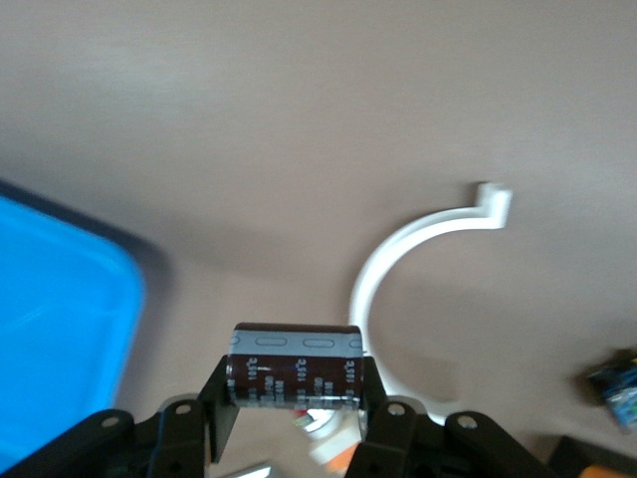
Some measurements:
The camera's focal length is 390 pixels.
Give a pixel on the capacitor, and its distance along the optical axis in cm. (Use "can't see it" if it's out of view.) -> <295, 363>, 13.3 centimeters
